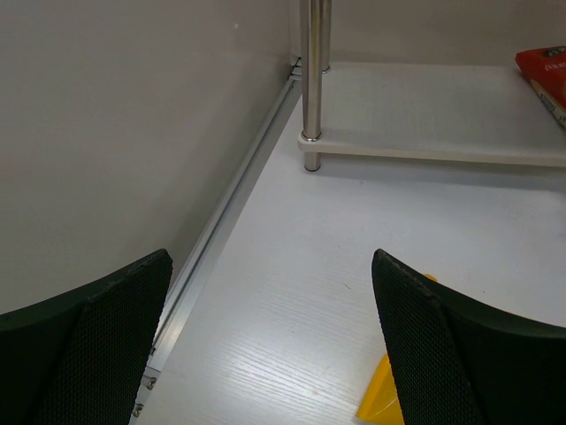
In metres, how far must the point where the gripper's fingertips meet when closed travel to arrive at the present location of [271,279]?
0.305

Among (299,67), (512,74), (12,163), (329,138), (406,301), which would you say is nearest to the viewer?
(406,301)

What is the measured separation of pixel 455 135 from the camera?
0.474m

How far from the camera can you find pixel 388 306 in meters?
0.120

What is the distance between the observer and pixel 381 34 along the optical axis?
2.077ft

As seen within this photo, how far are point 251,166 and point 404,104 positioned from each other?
25.9 cm

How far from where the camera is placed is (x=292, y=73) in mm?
733

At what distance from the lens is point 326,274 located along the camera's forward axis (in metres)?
0.446

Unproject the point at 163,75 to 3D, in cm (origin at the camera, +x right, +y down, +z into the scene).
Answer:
(-13.3, -15.5, 38.2)

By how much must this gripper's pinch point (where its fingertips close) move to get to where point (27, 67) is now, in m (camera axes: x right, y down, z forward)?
(-0.177, -0.123, 0.097)

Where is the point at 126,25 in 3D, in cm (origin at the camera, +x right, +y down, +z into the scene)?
(-14.5, -17.7, 31.9)

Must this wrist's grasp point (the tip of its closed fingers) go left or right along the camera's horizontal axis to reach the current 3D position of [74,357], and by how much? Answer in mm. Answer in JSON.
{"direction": "left", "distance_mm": 43}

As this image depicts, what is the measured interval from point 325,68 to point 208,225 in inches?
12.70

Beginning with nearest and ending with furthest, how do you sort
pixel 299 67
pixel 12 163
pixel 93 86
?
pixel 12 163, pixel 93 86, pixel 299 67

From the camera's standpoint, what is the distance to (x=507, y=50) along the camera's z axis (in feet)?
1.906

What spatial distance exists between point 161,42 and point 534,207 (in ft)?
1.712

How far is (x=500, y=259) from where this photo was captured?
439 mm

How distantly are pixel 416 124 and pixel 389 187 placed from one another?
0.096 m

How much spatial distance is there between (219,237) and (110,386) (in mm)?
409

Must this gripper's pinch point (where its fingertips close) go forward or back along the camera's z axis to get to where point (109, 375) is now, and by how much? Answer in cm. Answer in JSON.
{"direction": "back", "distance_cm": 5.3}

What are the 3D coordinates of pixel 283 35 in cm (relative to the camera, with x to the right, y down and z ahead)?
(0.1, -34.6, 66.5)

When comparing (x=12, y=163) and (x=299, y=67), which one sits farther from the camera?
(x=299, y=67)

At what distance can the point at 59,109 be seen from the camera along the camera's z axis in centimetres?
27.7

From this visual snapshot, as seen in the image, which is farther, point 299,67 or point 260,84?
point 299,67

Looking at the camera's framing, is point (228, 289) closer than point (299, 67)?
Yes

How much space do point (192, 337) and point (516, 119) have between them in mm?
525

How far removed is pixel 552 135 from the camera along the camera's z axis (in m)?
0.462
